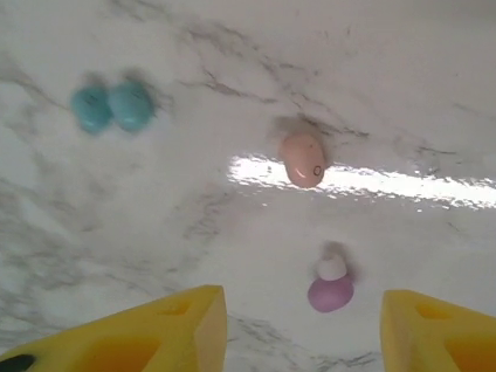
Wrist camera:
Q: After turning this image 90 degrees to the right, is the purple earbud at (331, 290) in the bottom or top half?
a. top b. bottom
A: b
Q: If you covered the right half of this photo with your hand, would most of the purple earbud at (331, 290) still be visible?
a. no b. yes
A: a
